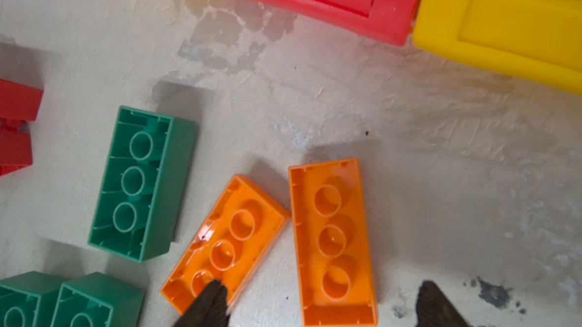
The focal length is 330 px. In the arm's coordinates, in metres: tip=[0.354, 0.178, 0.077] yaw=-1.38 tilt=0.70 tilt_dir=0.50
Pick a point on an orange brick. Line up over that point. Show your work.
Orange brick: pixel (328, 208)
Going straight down, the gripper lands at: (346, 267)
Offset right in the picture ≈ -0.008 m
Offset up in the picture ≈ 0.024 m
Picture right, in the arm's axes = (cos(yaw), sin(yaw)) = (cos(-1.38), sin(-1.38)) = (0.190, -0.982)
Picture up, in the arm's axes = (-sin(yaw), cos(yaw)) = (0.982, 0.190)
Move = offset right × picture right + offset up × picture up = -0.008 × (0.190, -0.982) + 0.024 × (0.982, 0.190) = (0.022, 0.012) m
Target = tip + move = (0.354, 0.178) + (0.022, 0.012) = (0.376, 0.190) m
Length of the move = √(0.022² + 0.012²) = 0.025 m
Lined up before moving (within 0.02 m)? 0.025 ≥ 0.02, so no
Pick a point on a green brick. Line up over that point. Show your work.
Green brick: pixel (154, 140)
Going straight down, the gripper lands at: (346, 267)
Offset right in the picture ≈ -0.090 m
Offset up in the picture ≈ 0.053 m
Picture right, in the arm's axes = (cos(yaw), sin(yaw)) = (cos(-1.38), sin(-1.38)) = (0.190, -0.982)
Picture up, in the arm's axes = (-sin(yaw), cos(yaw)) = (0.982, 0.190)
Move = offset right × picture right + offset up × picture up = -0.090 × (0.190, -0.982) + 0.053 × (0.982, 0.190) = (0.035, 0.098) m
Target = tip + move = (0.354, 0.178) + (0.035, 0.098) = (0.389, 0.276) m
Length of the move = √(0.035² + 0.098²) = 0.104 m
Lined up before moving (within 0.02 m)? 0.104 ≥ 0.02, so no
